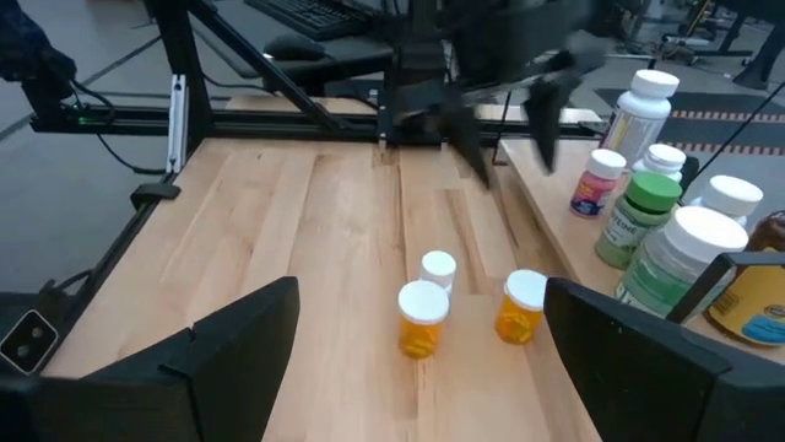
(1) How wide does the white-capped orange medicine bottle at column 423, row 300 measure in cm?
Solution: 3.8 centimetres
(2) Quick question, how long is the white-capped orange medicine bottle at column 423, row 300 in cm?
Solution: 7.5 centimetres
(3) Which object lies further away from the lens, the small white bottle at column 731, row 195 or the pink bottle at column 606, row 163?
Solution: the pink bottle
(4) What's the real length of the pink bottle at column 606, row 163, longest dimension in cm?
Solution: 8.5 centimetres
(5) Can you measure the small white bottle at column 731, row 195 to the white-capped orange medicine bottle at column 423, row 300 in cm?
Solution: 31.2 centimetres
